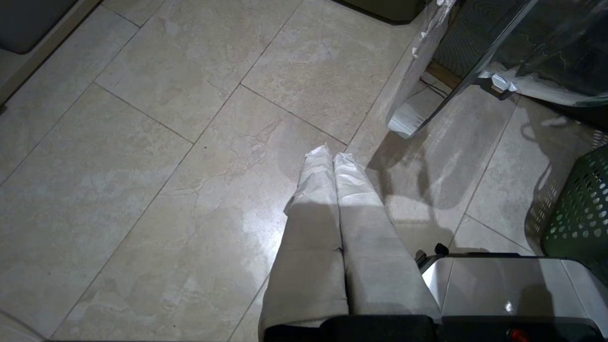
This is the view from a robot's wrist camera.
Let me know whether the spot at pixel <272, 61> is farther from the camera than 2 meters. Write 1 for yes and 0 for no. 0
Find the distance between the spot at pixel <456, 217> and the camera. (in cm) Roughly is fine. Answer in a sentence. In this image, the depth of the spot at pixel <456, 217> is roughly 80 centimeters.
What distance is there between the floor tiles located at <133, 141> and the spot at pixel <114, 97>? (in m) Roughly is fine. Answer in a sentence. Measured point to point, the floor tiles located at <133, 141> and the spot at pixel <114, 97> are 0.14 meters apart.
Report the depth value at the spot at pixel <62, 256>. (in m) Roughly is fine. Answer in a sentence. The estimated depth of the spot at pixel <62, 256> from the camera is 0.75 meters.
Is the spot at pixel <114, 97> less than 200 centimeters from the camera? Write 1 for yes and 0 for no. 1
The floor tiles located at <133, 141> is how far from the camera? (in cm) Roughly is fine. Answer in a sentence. Seen from the camera, the floor tiles located at <133, 141> lies at a depth of 83 centimeters.
